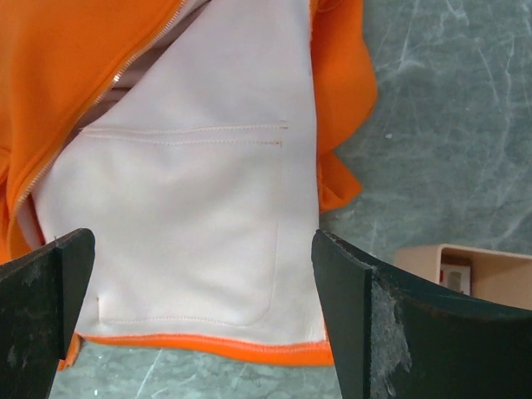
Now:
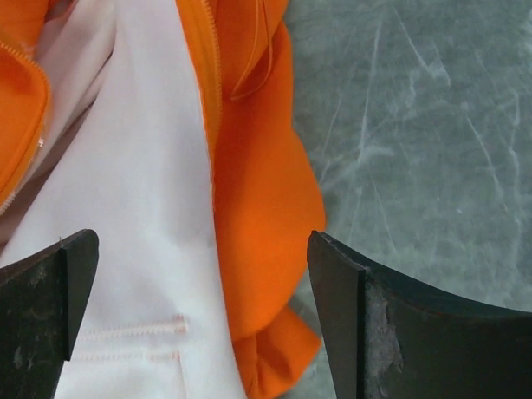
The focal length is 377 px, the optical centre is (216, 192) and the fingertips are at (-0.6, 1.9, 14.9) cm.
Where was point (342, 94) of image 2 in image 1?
[392, 23]
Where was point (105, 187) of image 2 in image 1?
[223, 48]
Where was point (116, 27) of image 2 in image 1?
out of view
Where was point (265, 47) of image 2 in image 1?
out of view
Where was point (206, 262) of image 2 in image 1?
[305, 86]
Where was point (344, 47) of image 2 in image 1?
out of view
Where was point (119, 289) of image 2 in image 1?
[237, 105]
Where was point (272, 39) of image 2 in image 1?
out of view
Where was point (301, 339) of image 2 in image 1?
[349, 180]
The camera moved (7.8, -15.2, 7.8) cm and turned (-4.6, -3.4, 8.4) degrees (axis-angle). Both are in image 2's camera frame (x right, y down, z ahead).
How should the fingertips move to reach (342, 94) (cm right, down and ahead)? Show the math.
Same point in image 1: (392, 23)
Lens distortion: small
Without the rotation = (392, 23) rotated by (4.6, 3.4, -8.4) degrees = (397, -48)
Shift in y = -48 - 94 = -142 px
Pixels from centre = -48 - 192 = -240 px
Depth = (focal length * move down - pixels from centre * move ahead) / shift = (377 * (-15.2) - (-240) * 7.8) / (-142) = (-5730.4 - (-1872)) / (-142) = -3858.4 / (-142) = 27.2 cm
Right of the camera = (x - centre x) * depth / focal length = (342 - 216) * 27.2 / 377 = 9.1 cm
Down from the camera = (y - centre y) * depth / focal length = (94 - 192) * 27.2 / 377 = -7.1 cm
From the fingertips = (right, down, depth) - fingertips = (9.1, -7.1, 27.2) - (-0.6, 1.9, 14.9) = (9.7, -9.0, 12.3) cm
Between the fingers? no
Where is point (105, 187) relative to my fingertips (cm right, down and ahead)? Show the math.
Same point in image 1: (223, 48)
Lens distortion: small
Without the rotation = (223, 48) rotated by (4.6, 3.4, -8.4) degrees = (222, 11)
Shift in y = 11 - 187 = -176 px
Pixels from centre = 11 - 192 = -181 px
Depth = (focal length * move down - pixels from centre * move ahead) / shift = (377 * (-15.2) - (-181) * 7.8) / (-176) = (-5730.4 - (-1411.8)) / (-176) = -4318.6 / (-176) = 24.5 cm
Right of the camera = (x - centre x) * depth / focal length = (105 - 216) * 24.5 / 377 = -7.2 cm
Down from the camera = (y - centre y) * depth / focal length = (187 - 192) * 24.5 / 377 = -0.3 cm
From the fingertips = (right, down, depth) - fingertips = (-7.2, -0.3, 24.5) - (-0.6, 1.9, 14.9) = (-6.6, -2.2, 9.6) cm
Between the fingers? no
